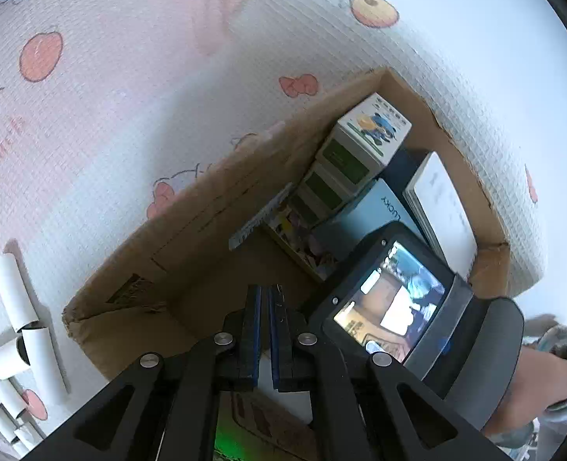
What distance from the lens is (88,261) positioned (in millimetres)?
257

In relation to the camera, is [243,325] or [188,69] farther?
[188,69]

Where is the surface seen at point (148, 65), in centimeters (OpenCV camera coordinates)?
(-19.2, -24.1, 24.6)

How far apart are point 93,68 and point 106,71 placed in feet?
0.074

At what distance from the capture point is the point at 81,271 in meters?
0.250

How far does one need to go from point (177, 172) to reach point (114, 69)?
0.632ft

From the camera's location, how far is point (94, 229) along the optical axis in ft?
0.885

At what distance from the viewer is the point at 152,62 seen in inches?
9.70

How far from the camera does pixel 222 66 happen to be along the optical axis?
0.931ft

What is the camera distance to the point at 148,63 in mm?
243

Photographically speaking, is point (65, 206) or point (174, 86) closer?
point (65, 206)

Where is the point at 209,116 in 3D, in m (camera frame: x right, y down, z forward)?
(-0.117, -0.183, 0.342)

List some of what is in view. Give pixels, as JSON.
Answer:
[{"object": "cardboard box", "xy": [210, 200]}]

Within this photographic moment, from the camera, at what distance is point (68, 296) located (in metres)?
0.233

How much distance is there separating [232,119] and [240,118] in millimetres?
14

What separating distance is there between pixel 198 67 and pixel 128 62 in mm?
113

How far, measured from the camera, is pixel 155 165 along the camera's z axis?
0.318m
